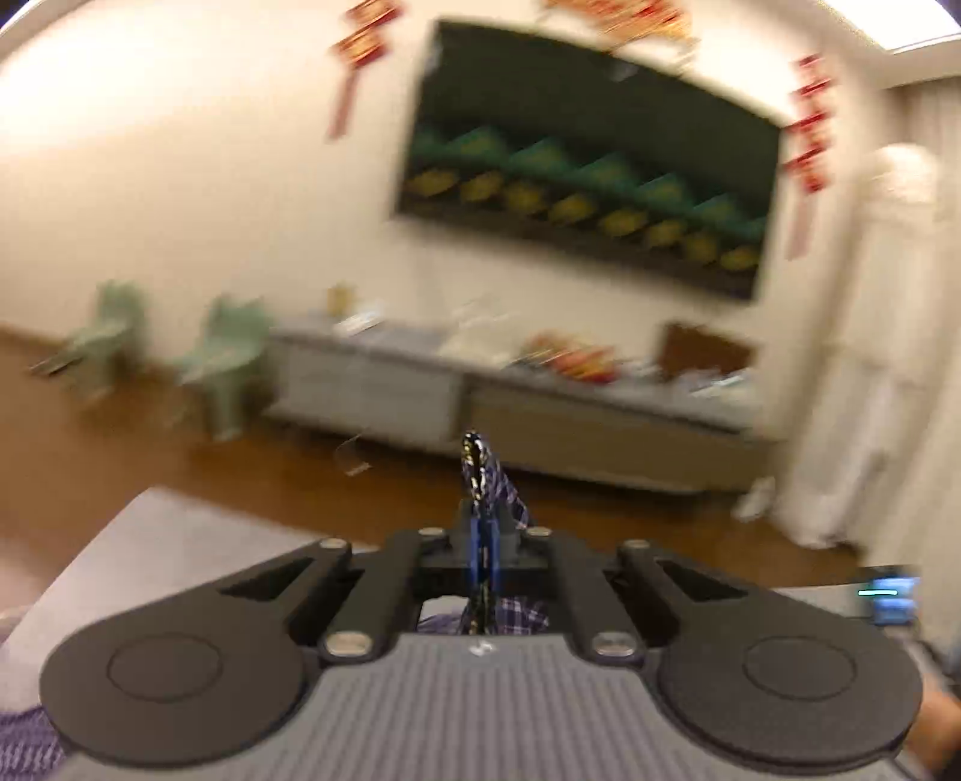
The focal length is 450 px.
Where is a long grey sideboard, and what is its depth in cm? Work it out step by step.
Pixel: (382, 383)
Opposite edges: (507, 464), (526, 369)
Span in the image = sqrt((526 - 507)**2 + (464 - 369)**2) = 97 px
True span ~ 31.2 cm
Distance = focal length * true span / span in the image = 450 * 31.2 / 97 = 144.7 cm
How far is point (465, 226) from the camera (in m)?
1.44
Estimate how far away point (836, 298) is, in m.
1.50
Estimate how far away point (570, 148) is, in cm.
131.6
